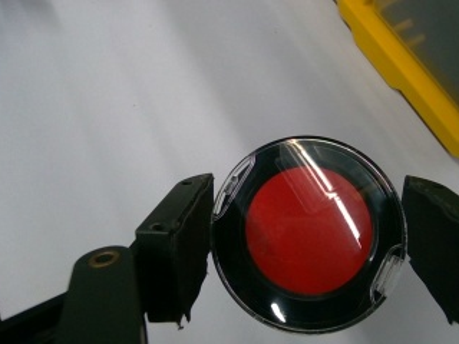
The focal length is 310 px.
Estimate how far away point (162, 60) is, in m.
0.248
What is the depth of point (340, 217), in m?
0.083
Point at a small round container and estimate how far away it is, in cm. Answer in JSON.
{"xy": [309, 225], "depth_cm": 8.2}
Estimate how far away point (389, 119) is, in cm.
22.8
